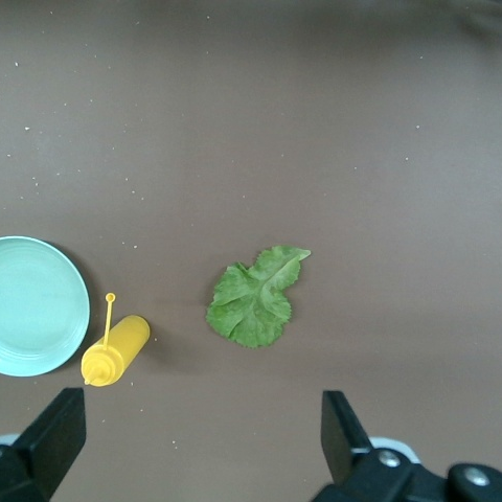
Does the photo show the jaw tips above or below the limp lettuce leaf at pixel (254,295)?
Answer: Below.
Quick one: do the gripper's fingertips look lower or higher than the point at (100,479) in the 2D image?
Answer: Higher.
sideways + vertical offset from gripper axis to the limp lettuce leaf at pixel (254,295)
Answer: 0.044 m right and 0.048 m down.
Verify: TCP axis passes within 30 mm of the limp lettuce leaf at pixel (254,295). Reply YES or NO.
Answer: NO.
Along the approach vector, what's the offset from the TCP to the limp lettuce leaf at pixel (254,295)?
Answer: Approximately 0.405 m.
